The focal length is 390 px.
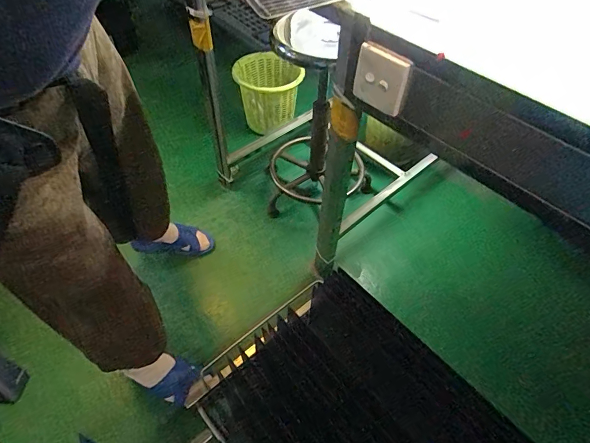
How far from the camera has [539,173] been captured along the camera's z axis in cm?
50.9

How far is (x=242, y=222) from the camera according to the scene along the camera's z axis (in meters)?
1.373

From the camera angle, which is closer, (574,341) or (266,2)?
(266,2)

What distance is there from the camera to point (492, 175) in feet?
1.797

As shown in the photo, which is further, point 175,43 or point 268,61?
point 268,61

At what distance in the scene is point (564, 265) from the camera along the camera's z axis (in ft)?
3.207

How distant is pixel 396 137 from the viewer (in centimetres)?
137.4

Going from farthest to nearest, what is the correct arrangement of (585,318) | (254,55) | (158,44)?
(254,55) > (158,44) > (585,318)

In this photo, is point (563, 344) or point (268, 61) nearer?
point (563, 344)

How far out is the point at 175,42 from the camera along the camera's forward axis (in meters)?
1.354

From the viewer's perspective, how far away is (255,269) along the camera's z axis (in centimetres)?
126.7

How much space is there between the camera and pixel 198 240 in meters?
1.236

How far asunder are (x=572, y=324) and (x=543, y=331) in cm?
9.1

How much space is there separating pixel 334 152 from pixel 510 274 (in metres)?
0.696

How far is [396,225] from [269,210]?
1.610 ft

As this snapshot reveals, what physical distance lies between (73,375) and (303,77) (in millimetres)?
1241

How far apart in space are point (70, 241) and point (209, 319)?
66.3cm

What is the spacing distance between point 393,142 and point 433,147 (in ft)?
2.650

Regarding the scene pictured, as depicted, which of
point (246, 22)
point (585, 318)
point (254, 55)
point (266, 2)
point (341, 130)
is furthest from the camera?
point (246, 22)

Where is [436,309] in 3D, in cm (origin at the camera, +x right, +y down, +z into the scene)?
(49.3, 30.8, 135.0)

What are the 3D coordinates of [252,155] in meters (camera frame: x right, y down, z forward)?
(-0.170, -0.260, 1.538)

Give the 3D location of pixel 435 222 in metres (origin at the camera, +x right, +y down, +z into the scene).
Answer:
(0.498, 0.004, 1.368)

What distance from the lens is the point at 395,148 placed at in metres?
1.399
